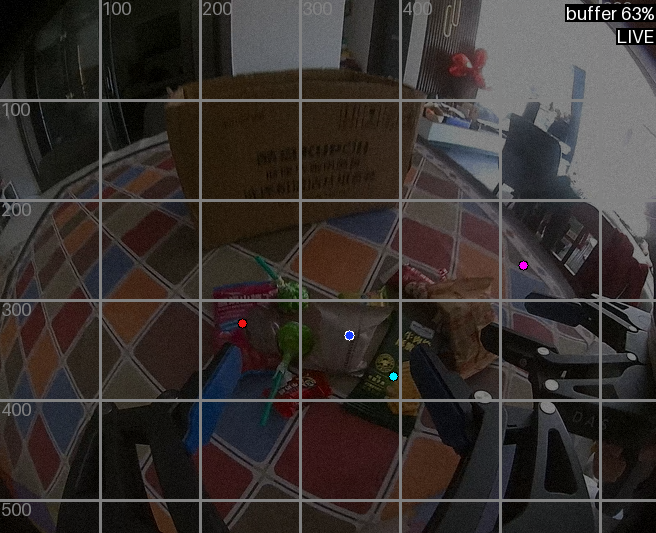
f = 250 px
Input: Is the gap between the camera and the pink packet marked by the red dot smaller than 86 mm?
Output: no
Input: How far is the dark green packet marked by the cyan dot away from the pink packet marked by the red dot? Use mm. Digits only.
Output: 115
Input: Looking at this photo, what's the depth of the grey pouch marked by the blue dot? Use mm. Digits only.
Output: 152
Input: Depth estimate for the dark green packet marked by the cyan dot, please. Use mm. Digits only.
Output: 163
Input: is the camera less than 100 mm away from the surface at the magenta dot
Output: no
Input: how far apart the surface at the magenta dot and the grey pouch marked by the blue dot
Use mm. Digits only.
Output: 273
